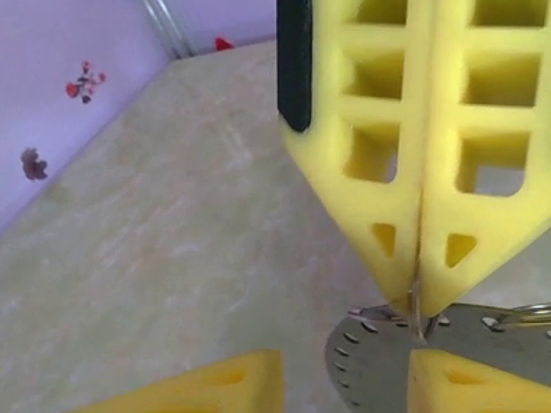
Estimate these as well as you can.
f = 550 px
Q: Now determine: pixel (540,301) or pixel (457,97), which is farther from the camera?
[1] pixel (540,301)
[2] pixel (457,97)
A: [1]
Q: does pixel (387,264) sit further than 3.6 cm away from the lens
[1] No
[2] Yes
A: [2]
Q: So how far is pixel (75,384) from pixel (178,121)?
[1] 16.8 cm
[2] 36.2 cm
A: [2]
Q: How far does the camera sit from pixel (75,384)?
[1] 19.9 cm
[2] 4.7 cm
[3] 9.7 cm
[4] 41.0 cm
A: [4]
